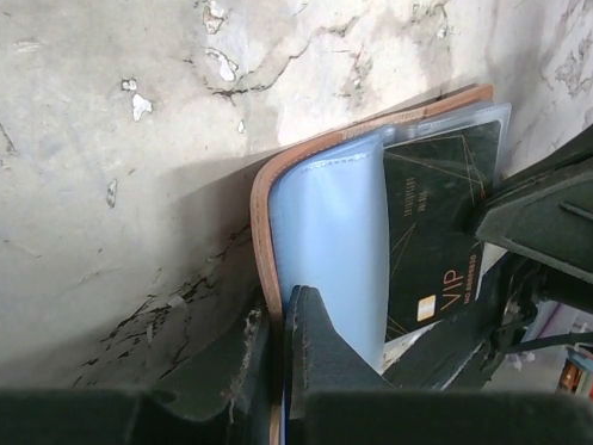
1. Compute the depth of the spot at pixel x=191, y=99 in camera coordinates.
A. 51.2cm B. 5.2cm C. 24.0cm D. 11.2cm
D. 11.2cm
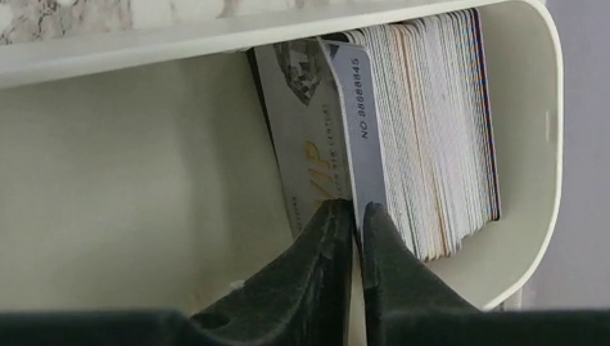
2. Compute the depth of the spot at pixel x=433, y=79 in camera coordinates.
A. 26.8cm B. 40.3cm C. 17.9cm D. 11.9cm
C. 17.9cm
